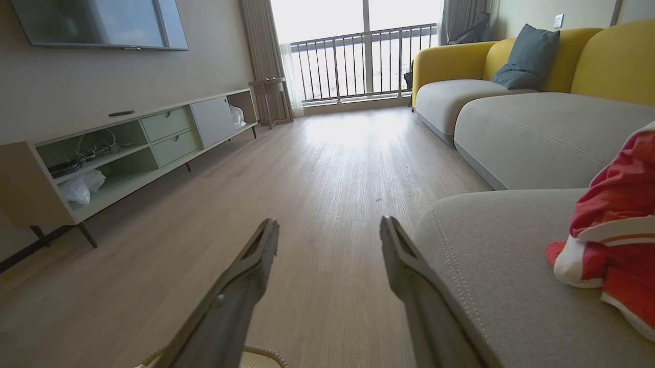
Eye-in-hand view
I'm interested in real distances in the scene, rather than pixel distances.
Question: Quick check: how far is the spot at (443, 54) from the spot at (255, 69)?
Answer: roughly 7.2 ft

Question: I want the one farther from the camera, the spot at (243, 93) or the spot at (51, 24).
Answer: The spot at (243, 93), it's more distant.

Question: Verify: the spot at (516, 258) has smaller depth from the camera than the spot at (443, 54).
Answer: yes

Question: Need depth of the spot at (366, 46) from the camera.
Answer: Roughly 10.5 ft.

Question: Tell me the distance from the camera to the spot at (361, 20).
Answer: Roughly 10.1 ft from the viewpoint.

